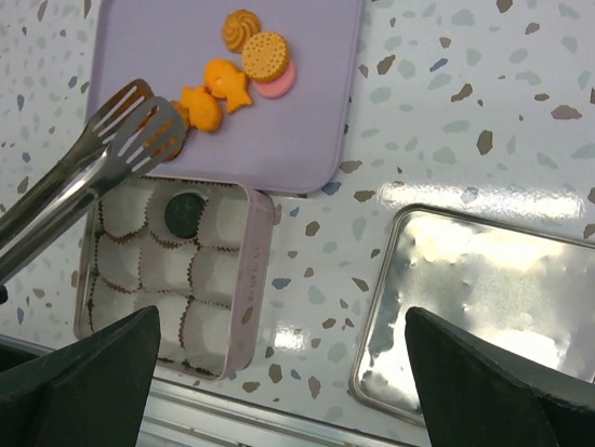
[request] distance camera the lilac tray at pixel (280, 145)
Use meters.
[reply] Approximately 0.415 meters.
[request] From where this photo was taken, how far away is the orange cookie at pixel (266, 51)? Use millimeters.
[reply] Approximately 400 millimeters.
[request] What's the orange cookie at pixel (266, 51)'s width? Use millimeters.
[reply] Approximately 47 millimeters.
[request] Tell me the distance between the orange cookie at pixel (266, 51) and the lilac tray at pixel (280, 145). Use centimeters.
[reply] Approximately 8.8 centimeters.
